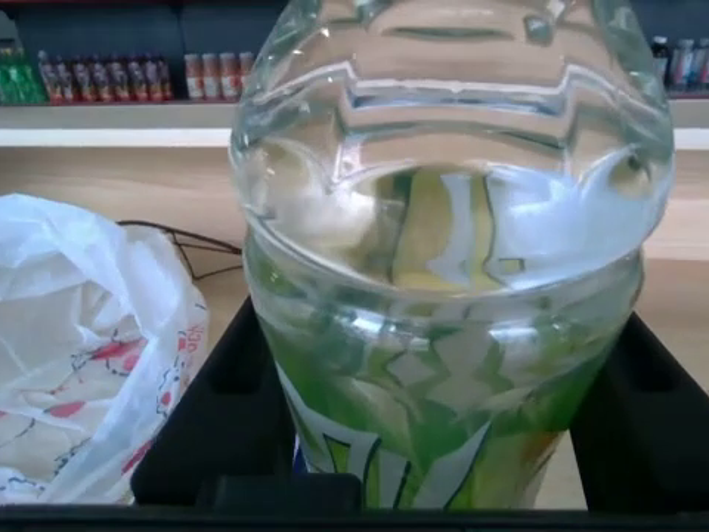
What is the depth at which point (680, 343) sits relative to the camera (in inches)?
15.99

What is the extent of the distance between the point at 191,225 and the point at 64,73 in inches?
61.76

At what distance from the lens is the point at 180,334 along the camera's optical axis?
0.407m

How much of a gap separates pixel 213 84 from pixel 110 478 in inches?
69.34

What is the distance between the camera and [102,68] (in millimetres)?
1753

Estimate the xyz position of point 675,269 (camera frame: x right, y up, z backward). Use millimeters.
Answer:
(358, -4, -511)

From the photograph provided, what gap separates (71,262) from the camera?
0.492 m

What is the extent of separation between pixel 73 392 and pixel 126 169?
13.39 inches

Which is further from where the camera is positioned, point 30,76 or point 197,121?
point 30,76

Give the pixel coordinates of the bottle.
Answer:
(452, 281)

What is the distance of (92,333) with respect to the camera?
49.5 cm

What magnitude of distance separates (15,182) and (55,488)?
55.0 cm

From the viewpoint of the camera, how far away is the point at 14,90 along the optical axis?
6.781ft

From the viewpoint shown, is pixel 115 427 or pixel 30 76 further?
pixel 30 76

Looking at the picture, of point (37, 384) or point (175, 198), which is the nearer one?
point (37, 384)

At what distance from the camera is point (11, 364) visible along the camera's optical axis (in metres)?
0.470

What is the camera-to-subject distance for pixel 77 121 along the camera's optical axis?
1.871 ft

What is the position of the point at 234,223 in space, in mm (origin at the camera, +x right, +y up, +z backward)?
(-159, 56, -664)
